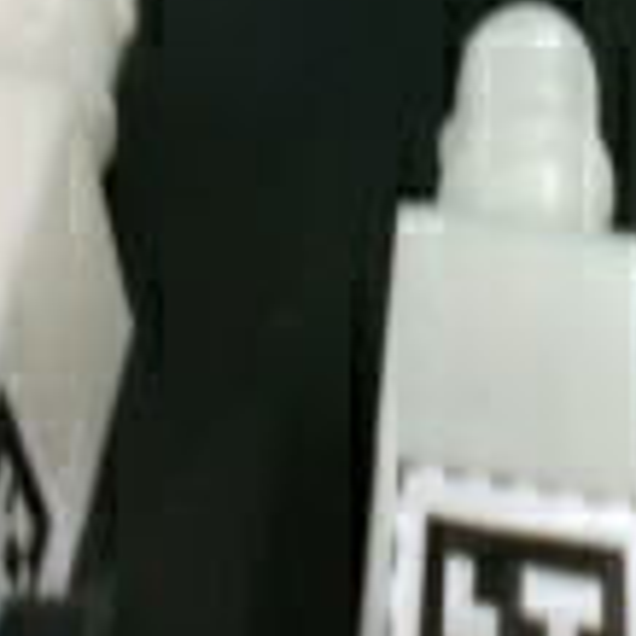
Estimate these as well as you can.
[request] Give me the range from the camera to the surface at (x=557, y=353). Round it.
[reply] approx. 10 centimeters
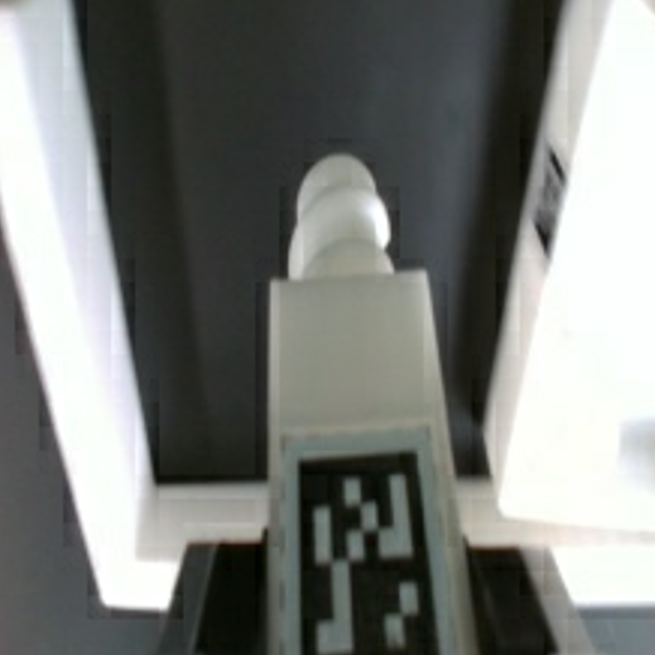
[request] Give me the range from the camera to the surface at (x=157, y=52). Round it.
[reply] approx. 18 centimeters
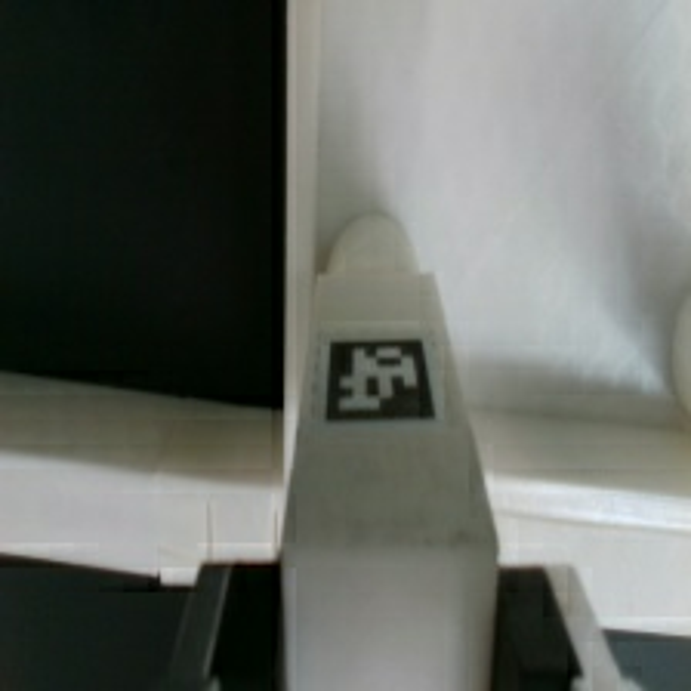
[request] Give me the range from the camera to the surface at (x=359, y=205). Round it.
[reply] approx. 15 centimeters
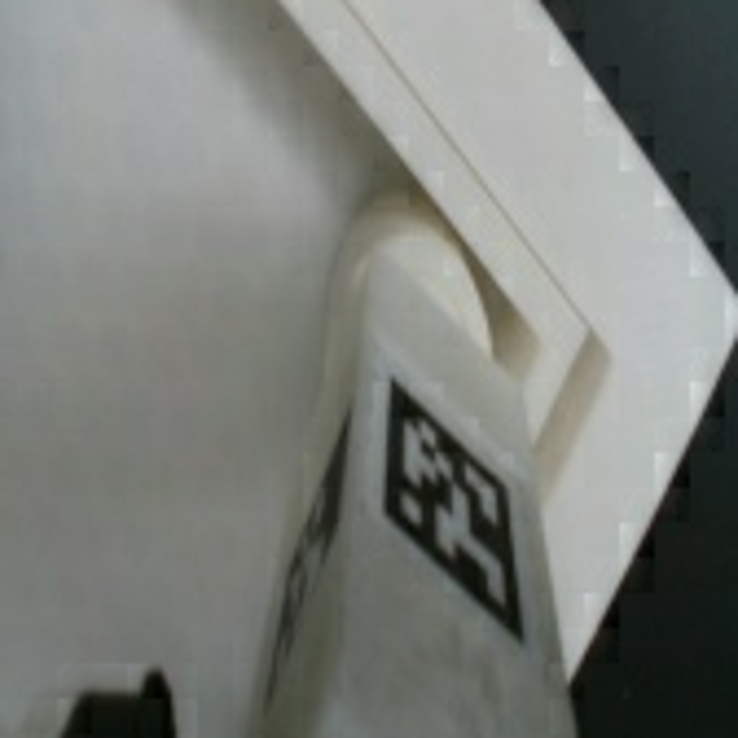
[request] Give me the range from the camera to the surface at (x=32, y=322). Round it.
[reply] approx. 15 centimeters
